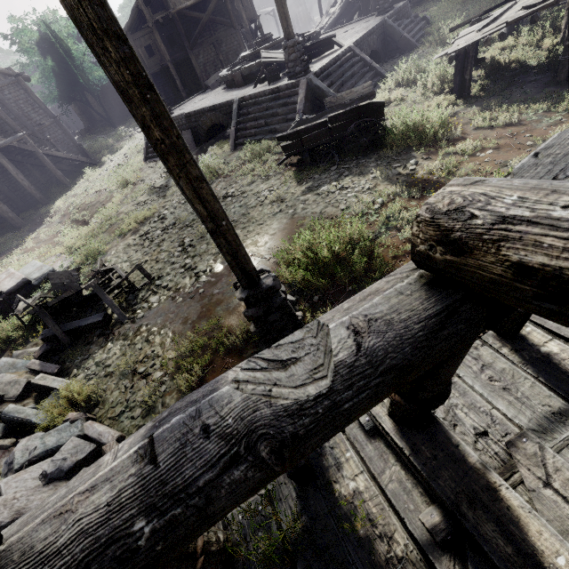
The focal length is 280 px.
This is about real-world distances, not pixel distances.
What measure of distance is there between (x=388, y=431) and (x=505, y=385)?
1.30m

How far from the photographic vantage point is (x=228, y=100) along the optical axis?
13.1 m

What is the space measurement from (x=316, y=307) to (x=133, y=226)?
8326 millimetres

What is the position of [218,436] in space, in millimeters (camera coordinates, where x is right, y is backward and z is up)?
(-259, -1111, -592)

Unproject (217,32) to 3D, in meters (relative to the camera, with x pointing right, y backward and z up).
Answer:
(-6.36, -26.97, 23.89)

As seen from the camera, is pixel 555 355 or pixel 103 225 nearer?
pixel 555 355

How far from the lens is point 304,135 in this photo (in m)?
8.42

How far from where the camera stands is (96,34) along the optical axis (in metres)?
2.07

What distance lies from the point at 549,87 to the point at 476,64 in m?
3.94

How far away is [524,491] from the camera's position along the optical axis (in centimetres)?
237

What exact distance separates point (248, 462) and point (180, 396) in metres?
3.94

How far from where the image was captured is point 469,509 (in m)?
2.30

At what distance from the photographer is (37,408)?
5.26 metres

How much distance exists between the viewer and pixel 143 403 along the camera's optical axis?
4.73 meters

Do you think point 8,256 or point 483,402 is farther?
point 8,256

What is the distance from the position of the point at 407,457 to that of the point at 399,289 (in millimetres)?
2261

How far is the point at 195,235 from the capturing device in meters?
8.39

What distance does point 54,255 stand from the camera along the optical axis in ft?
37.7

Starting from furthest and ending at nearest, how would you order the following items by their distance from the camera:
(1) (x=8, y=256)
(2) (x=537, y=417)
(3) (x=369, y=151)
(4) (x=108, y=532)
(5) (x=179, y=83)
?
(5) (x=179, y=83), (1) (x=8, y=256), (3) (x=369, y=151), (2) (x=537, y=417), (4) (x=108, y=532)

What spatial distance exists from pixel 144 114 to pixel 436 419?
12.9 ft

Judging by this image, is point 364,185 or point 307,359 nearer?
point 307,359

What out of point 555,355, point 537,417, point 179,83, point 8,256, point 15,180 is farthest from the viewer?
point 179,83

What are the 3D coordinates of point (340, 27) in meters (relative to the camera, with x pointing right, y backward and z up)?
(3.62, -18.53, 16.76)
